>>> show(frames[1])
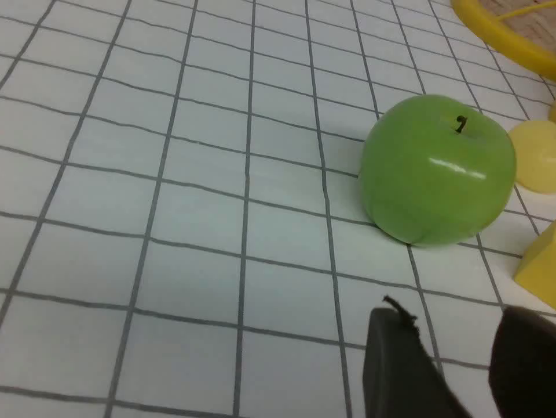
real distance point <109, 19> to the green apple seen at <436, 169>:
9.7 inches
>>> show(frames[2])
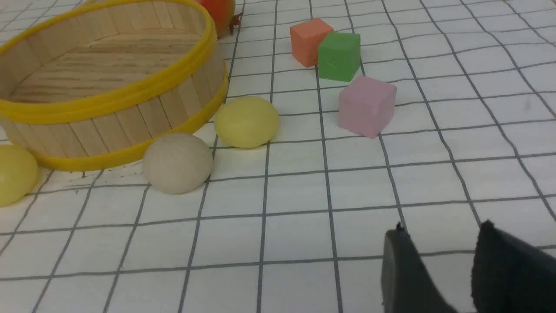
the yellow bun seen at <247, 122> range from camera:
12.5 inches
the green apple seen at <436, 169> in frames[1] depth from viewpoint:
10.1 inches
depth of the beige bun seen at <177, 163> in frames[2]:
11.5 inches
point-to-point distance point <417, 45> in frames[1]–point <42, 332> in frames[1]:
16.1 inches
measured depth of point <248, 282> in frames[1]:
9.5 inches
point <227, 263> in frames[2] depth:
10.1 inches
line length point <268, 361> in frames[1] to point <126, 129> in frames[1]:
6.0 inches
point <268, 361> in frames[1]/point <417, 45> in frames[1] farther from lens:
point <417, 45> in frames[1]
